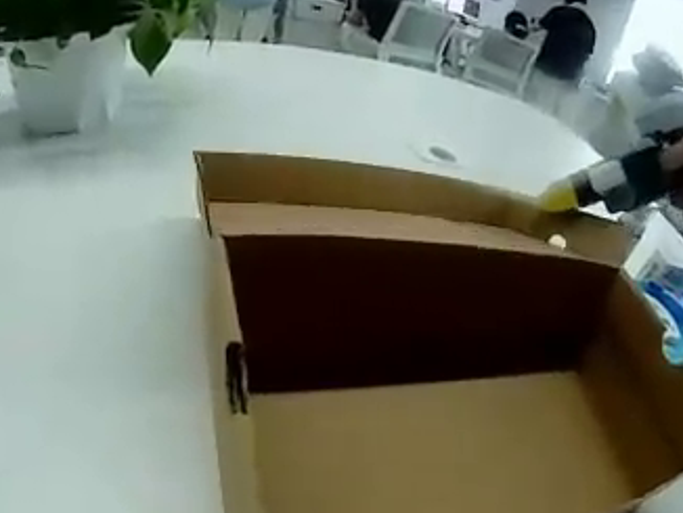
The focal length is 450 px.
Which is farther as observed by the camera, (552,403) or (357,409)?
(552,403)

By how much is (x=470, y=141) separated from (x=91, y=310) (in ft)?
2.013

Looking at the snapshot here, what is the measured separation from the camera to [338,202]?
1.170ft

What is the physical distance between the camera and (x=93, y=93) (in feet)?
1.387

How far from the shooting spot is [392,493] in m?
0.203

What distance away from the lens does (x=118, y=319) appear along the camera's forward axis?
249mm

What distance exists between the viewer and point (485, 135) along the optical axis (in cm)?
74.6

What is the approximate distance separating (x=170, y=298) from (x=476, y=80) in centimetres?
329.9

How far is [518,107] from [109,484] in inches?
47.40

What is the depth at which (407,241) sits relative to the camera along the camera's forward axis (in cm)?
21.3

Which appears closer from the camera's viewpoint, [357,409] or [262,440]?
[262,440]

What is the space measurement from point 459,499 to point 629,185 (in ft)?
0.869

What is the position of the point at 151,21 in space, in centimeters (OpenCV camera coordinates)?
(-16.3, -23.2, 34.9)

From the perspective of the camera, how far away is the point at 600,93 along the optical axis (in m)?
3.629

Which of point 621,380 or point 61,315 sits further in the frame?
point 621,380

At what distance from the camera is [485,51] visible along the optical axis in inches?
114.00

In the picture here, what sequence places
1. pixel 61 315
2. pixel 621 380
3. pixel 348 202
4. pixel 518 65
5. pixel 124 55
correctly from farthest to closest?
pixel 518 65 > pixel 124 55 > pixel 348 202 > pixel 621 380 > pixel 61 315

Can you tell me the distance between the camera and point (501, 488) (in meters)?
0.218

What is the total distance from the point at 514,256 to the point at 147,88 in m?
0.558

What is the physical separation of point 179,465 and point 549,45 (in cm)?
361.5

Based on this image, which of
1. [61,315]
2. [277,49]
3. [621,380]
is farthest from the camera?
[277,49]

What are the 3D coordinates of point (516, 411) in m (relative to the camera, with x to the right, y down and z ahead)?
(0.122, 0.098, 0.269)

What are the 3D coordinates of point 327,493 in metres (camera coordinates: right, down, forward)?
(-0.004, 0.115, 0.194)
